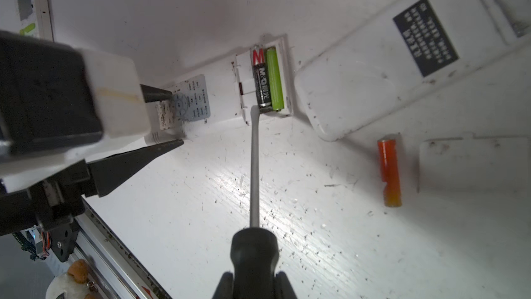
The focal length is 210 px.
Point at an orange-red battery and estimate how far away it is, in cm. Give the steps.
Pixel: (390, 176)
Edges: (386, 136), (393, 206)
Size in the image = √((393 − 386)² + (206 − 136)²) = 70 px
Actual size ≈ 4.3 cm
Depth = focal length × actual size / size in the image = 210 × 4.3 / 70 = 12.9 cm
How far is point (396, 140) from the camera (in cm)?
14.1
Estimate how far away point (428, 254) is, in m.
0.14
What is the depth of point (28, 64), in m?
0.07
